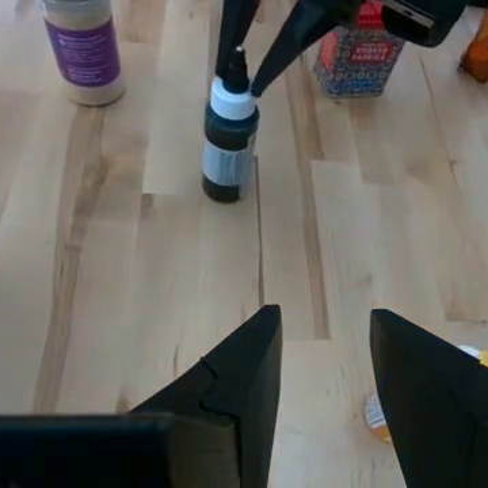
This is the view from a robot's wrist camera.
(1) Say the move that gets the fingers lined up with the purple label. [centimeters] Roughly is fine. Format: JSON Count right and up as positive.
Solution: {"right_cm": -15, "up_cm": 8}
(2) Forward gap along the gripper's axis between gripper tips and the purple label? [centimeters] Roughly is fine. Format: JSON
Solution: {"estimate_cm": 24}
